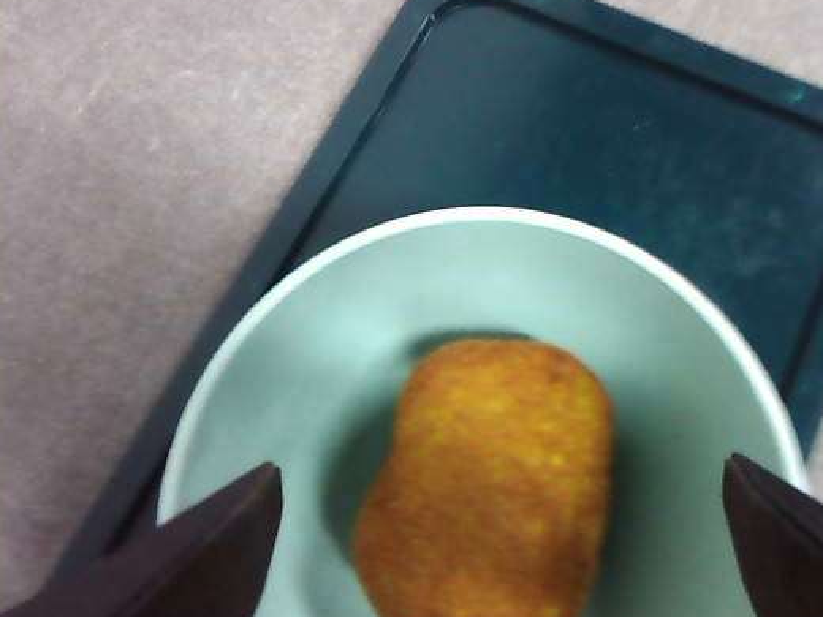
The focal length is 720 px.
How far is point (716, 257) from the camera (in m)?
0.211
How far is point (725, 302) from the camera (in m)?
0.206
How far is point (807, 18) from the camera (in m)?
0.238
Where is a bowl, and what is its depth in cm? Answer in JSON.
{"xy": [306, 385], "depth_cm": 17.3}
